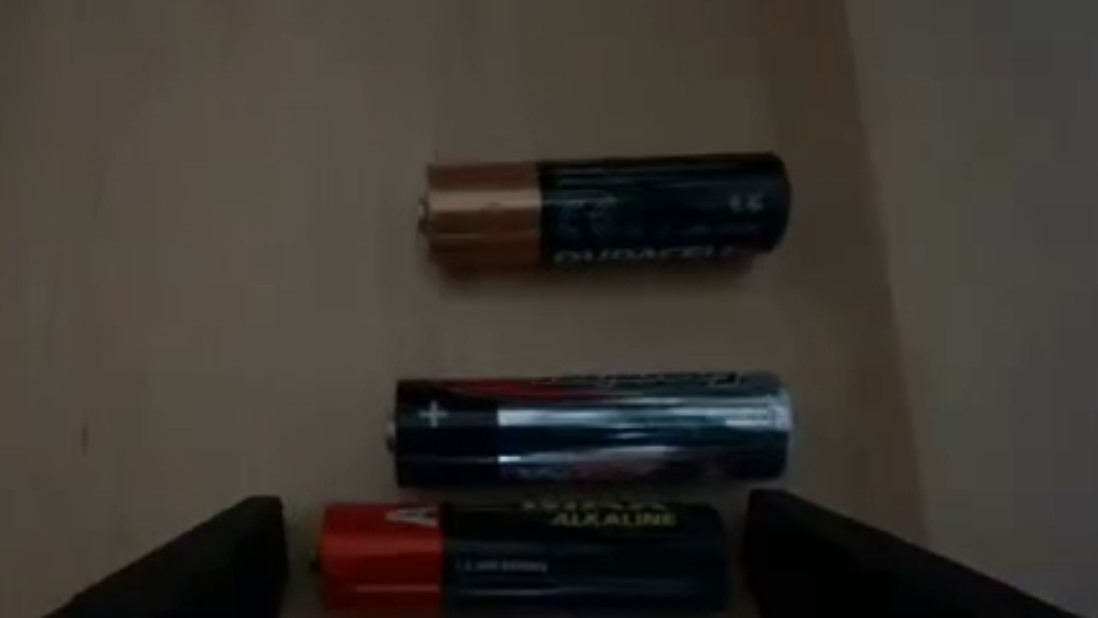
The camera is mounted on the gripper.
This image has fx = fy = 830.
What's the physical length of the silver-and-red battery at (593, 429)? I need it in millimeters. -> 49 millimeters
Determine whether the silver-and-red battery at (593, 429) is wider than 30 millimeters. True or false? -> false
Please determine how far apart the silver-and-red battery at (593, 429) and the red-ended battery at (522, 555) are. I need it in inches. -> 0.7 inches
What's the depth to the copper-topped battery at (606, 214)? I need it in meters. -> 0.108 meters
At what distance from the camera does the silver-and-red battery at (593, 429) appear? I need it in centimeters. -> 10.1 centimeters
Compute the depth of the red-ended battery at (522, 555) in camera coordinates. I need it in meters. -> 0.100 meters
